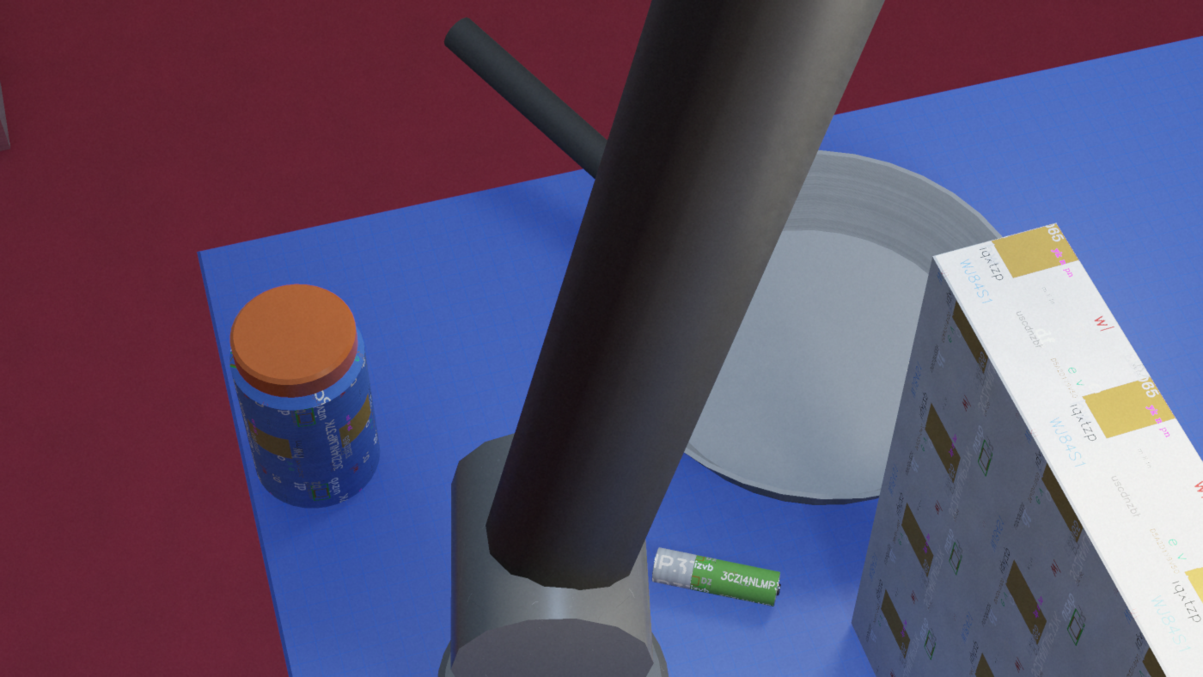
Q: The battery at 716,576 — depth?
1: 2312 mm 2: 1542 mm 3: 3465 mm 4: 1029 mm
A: 4
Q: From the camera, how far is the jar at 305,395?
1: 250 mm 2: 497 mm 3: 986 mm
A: 3
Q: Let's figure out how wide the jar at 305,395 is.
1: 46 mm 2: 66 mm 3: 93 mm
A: 2
